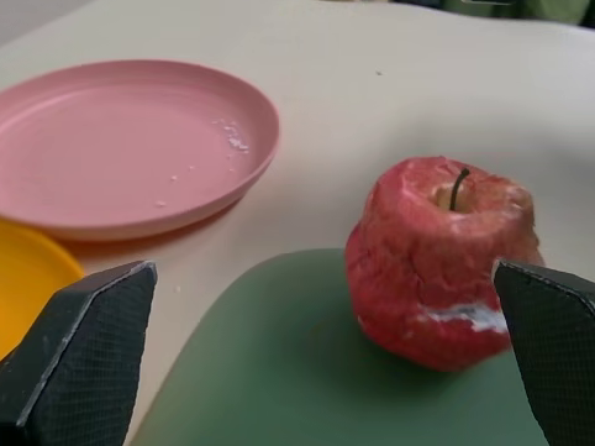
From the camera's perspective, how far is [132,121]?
33.9cm

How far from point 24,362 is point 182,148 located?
0.878 ft

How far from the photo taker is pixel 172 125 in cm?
33.9

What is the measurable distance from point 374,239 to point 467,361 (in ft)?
0.177

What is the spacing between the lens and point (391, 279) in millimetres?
166

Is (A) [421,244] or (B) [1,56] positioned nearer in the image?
(A) [421,244]

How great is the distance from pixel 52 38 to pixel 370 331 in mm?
458

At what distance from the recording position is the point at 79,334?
65 millimetres

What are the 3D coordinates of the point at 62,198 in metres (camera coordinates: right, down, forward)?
(-0.132, -0.014, 0.269)

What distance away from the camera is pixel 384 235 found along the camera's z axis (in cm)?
16.7

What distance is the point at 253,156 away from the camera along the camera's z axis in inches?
12.05

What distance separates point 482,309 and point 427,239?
0.099ft

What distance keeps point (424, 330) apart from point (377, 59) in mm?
347

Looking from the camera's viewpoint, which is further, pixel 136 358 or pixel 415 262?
pixel 415 262

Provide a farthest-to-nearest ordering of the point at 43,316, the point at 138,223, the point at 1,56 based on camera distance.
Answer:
the point at 1,56
the point at 138,223
the point at 43,316

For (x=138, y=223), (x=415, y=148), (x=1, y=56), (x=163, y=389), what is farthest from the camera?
(x=1, y=56)

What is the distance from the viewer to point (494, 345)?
0.535 ft

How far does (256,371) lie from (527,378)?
0.121 meters

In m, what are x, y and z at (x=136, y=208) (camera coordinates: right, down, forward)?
(-0.089, -0.008, 0.266)

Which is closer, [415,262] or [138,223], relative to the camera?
[415,262]

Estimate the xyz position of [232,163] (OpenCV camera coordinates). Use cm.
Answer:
(-4.1, -3.7, 30.5)

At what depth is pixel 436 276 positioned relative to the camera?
158 millimetres

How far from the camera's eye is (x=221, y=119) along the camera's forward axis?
34.4 centimetres
